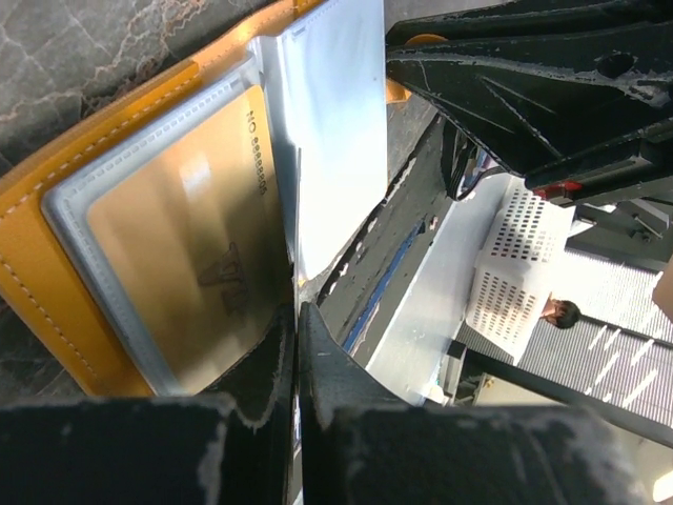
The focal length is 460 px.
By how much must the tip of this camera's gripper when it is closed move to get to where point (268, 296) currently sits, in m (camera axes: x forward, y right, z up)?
(-0.005, -0.009, 0.005)

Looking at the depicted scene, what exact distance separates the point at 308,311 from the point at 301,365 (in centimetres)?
3.8

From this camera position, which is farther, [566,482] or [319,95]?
[319,95]

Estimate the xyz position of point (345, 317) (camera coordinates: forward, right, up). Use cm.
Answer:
(25.9, 0.5, -3.7)

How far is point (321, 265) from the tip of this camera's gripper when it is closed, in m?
0.04

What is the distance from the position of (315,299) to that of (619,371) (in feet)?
14.50

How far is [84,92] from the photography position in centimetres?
8.2

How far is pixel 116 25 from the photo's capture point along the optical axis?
0.08 m

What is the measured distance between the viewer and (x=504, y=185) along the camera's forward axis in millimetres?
752

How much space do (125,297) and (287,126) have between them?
2.77 inches

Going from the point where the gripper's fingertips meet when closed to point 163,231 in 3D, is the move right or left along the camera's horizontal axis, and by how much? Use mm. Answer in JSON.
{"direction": "left", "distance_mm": 24}

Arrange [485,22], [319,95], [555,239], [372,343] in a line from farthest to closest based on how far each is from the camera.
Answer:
1. [555,239]
2. [372,343]
3. [485,22]
4. [319,95]

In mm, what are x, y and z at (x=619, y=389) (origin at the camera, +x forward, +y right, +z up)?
(3761, 2245, -1093)

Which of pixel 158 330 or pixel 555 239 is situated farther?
pixel 555 239

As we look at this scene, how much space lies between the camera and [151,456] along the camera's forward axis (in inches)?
1.18

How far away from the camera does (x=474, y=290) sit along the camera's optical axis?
75.8cm

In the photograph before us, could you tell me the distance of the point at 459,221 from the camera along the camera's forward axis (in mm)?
475

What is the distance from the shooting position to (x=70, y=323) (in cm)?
8.3

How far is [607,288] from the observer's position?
4.28m

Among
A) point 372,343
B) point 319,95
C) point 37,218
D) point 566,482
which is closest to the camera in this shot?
point 566,482

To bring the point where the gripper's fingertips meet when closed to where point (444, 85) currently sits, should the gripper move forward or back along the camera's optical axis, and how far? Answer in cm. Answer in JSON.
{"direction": "forward", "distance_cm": 3.5}

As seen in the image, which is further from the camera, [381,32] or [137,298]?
[381,32]

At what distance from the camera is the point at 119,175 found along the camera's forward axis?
8.1 cm

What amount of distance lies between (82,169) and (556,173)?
0.18 meters

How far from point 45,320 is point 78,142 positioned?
0.03m

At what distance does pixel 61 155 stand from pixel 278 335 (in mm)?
61

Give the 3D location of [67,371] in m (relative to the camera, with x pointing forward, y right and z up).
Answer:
(0.088, -0.055, -0.024)
